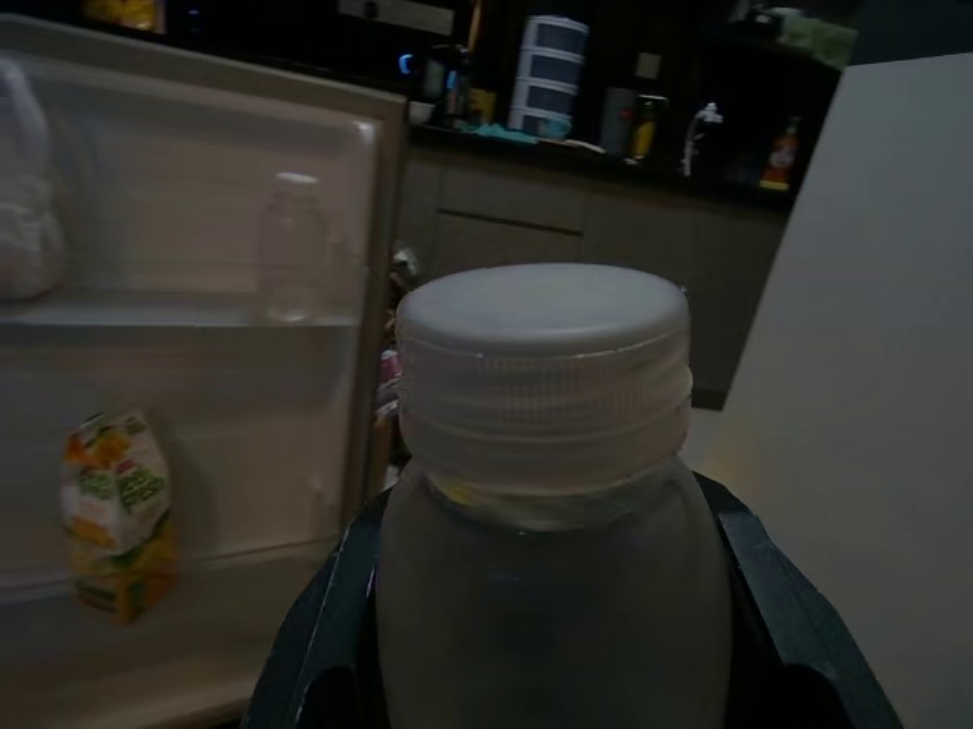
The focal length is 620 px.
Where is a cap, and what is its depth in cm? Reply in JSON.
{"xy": [549, 380], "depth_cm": 6.0}
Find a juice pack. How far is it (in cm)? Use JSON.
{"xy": [116, 489], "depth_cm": 45.6}
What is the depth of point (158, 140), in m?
0.43
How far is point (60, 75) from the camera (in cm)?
39.2
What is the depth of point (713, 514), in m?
0.08
